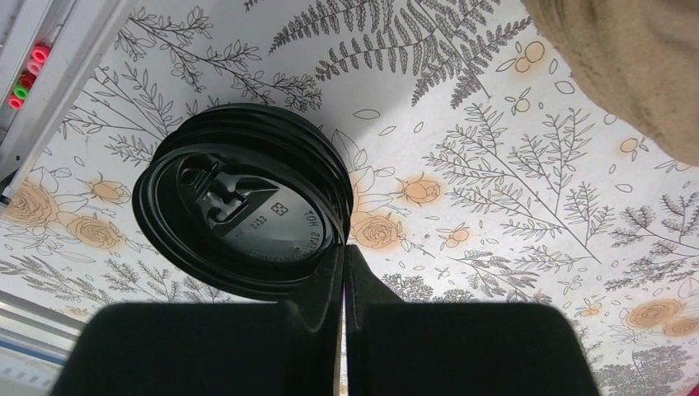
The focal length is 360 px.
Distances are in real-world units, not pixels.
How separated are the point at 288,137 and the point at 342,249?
0.160 ft

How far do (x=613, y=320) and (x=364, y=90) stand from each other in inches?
10.95

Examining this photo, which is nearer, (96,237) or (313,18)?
(313,18)

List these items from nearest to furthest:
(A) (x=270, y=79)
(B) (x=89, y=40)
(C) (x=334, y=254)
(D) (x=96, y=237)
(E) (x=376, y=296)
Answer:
(E) (x=376, y=296), (C) (x=334, y=254), (A) (x=270, y=79), (B) (x=89, y=40), (D) (x=96, y=237)

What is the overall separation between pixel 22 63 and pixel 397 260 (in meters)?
0.251

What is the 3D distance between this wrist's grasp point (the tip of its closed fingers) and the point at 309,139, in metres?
0.047

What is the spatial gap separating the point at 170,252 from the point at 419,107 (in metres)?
0.134

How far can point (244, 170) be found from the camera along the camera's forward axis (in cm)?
14.4

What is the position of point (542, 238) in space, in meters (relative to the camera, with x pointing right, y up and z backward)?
(0.120, -0.023, -0.221)

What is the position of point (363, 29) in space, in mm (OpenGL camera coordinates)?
(5, 70, -144)

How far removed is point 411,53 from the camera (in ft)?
0.492

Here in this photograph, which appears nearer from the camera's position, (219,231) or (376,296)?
(376,296)

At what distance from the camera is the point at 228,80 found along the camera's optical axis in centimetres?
15.6

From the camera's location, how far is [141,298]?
0.843ft

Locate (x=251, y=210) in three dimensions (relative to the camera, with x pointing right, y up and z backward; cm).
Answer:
(-4.5, -0.4, -16.0)

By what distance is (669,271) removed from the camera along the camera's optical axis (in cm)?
24.3

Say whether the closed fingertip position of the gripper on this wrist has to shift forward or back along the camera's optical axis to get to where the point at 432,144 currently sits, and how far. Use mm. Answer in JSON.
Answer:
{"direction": "forward", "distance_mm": 29}

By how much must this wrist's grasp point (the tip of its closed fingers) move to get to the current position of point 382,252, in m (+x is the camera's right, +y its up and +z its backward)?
(0.022, -0.014, -0.079)

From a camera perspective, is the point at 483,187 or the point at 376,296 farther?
the point at 483,187

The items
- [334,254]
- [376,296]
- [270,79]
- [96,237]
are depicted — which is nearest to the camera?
[376,296]

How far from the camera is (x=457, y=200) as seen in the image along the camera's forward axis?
20.1 centimetres

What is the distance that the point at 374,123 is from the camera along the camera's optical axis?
17.0 cm

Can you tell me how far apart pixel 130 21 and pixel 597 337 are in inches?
15.09

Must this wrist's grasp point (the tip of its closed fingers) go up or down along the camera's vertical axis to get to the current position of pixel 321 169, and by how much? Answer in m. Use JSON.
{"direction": "up", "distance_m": 0.032}

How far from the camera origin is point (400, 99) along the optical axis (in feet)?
0.534

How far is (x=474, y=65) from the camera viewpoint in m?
0.153
